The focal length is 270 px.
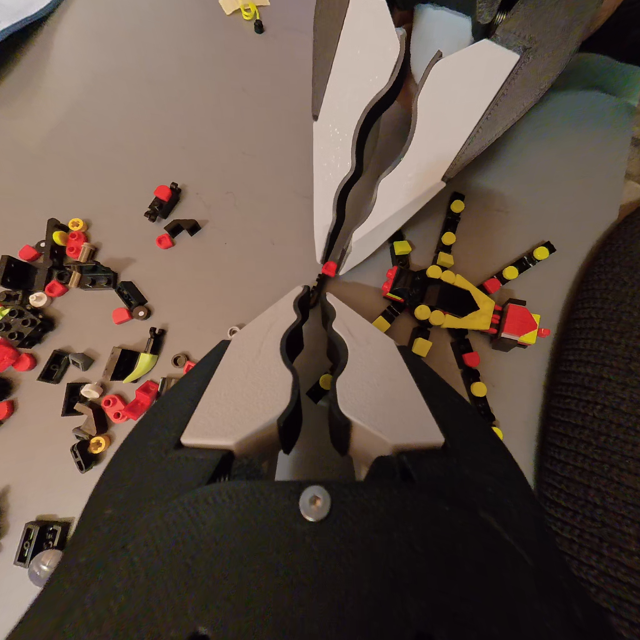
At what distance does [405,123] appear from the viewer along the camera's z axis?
190 mm

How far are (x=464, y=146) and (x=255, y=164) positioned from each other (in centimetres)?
12.5

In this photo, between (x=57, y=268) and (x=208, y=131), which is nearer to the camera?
(x=57, y=268)

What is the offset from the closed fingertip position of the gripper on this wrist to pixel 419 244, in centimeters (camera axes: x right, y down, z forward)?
(6.3, -3.4, 1.9)

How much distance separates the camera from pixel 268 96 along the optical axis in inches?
7.28

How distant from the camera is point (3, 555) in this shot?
12.0 centimetres

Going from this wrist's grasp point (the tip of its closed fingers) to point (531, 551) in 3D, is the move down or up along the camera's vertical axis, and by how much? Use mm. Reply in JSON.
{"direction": "down", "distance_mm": 55}

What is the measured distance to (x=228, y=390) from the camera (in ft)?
0.26

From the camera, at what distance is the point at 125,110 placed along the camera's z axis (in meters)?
0.17

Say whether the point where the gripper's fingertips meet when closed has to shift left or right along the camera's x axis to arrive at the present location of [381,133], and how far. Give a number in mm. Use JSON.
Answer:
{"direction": "right", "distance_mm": 43}

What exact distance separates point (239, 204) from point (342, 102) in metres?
0.08

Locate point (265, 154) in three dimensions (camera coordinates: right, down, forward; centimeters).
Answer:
(-3.6, -10.8, 17.5)

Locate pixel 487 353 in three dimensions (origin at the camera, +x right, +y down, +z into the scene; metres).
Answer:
(0.100, 0.020, 0.160)

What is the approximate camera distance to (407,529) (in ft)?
0.15

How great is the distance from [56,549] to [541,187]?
1.124 ft

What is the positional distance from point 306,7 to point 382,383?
28.7 cm

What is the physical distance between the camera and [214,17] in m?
0.20

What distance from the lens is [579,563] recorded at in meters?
0.11

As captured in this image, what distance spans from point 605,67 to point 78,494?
1.503ft

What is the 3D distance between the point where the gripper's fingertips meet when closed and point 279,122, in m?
0.12

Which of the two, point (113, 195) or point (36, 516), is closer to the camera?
point (36, 516)

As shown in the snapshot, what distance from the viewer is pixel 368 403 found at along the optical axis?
7.4 centimetres

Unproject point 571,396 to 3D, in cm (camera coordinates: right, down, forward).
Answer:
(12.8, 3.9, 13.6)

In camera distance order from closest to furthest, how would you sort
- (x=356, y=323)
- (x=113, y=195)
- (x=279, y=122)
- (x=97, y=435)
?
(x=356, y=323) < (x=97, y=435) < (x=113, y=195) < (x=279, y=122)

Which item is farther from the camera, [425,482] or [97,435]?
[97,435]

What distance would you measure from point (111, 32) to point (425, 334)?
291 mm

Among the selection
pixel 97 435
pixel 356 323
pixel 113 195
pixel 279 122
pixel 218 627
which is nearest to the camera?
pixel 218 627
